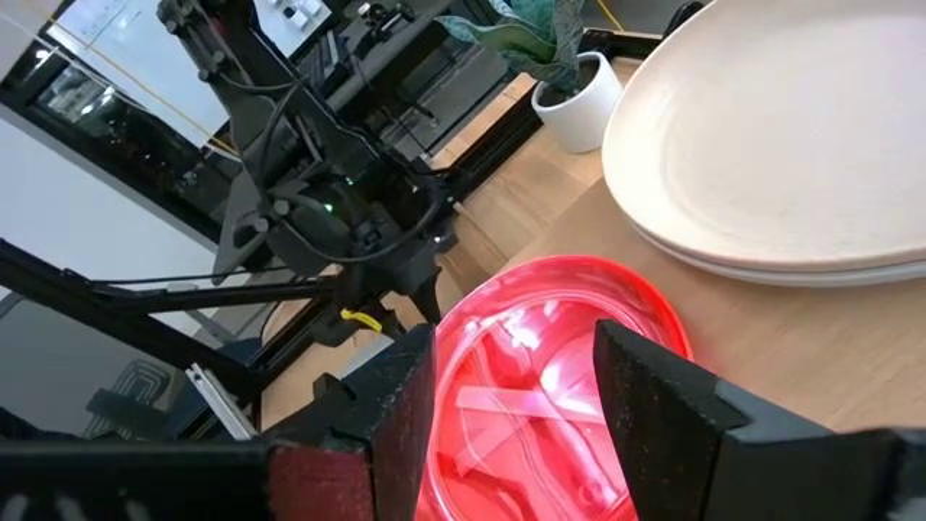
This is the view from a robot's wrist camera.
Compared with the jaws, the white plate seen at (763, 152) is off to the right.
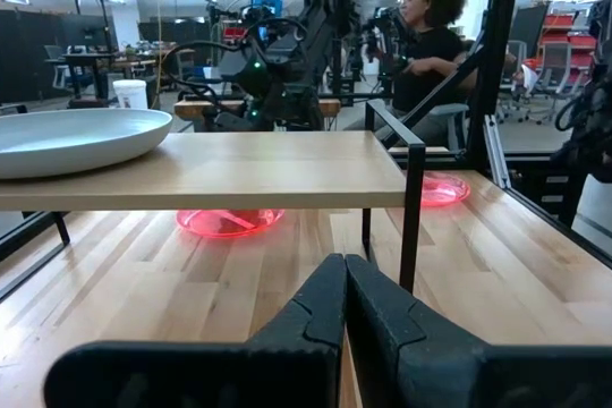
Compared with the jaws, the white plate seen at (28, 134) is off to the left.
